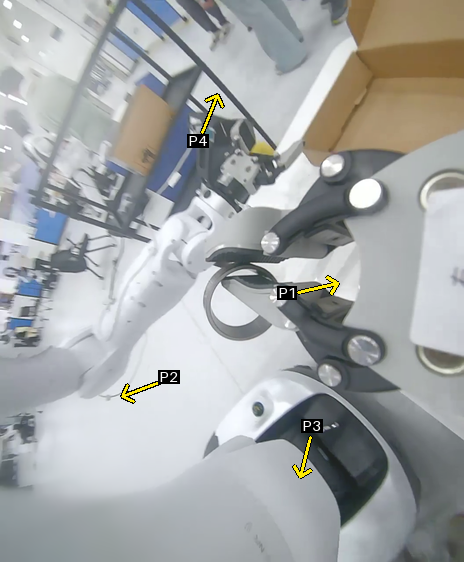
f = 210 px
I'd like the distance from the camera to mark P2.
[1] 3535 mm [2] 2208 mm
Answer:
2
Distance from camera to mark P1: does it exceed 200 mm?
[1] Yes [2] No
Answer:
1
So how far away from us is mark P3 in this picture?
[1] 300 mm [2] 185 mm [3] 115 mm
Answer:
1
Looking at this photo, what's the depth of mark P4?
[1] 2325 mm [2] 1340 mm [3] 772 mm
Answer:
1
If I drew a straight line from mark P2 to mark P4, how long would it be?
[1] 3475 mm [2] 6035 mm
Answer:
1
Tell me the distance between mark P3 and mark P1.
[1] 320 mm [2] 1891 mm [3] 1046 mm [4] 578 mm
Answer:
1
